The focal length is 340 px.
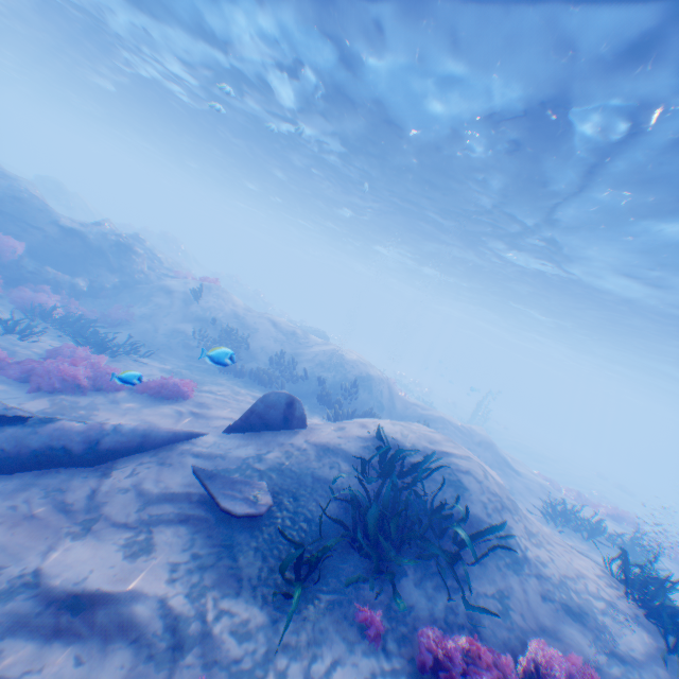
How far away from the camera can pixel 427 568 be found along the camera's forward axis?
539cm

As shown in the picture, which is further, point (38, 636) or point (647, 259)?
point (647, 259)

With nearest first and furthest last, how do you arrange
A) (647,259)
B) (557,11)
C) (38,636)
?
(38,636) < (557,11) < (647,259)

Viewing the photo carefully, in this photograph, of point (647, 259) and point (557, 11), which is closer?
point (557, 11)

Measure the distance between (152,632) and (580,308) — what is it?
30.5 meters

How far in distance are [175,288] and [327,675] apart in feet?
58.2

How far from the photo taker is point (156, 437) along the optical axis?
6695mm

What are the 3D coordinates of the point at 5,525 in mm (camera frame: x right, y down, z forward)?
(-4515, 2519, 4594)

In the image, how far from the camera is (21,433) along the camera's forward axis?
5.66 metres

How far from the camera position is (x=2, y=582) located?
3900 millimetres

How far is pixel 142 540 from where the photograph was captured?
15.3 ft

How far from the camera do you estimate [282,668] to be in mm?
3625

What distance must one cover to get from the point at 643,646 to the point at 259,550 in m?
6.22

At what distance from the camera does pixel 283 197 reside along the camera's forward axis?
3459 centimetres

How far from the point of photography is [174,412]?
8391mm

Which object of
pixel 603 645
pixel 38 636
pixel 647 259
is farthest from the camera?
pixel 647 259

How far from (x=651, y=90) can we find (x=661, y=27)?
5.27ft

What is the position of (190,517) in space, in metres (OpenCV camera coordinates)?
(-2.26, 2.69, 5.14)

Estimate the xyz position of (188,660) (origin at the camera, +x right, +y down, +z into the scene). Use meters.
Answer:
(-1.58, 3.35, 3.54)

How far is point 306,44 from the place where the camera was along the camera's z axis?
11500 mm

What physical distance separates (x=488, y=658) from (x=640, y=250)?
1695 centimetres

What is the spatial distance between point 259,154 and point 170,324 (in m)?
15.5
